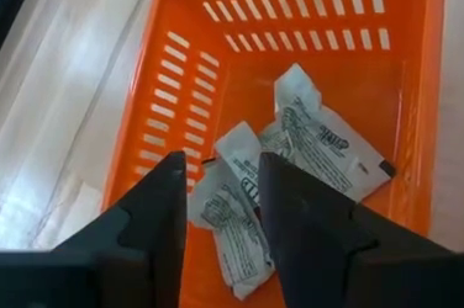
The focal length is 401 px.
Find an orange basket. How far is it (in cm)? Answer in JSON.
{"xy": [184, 84], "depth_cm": 19.0}
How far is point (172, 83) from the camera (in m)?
0.188
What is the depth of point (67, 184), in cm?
25.3
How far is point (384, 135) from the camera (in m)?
0.164
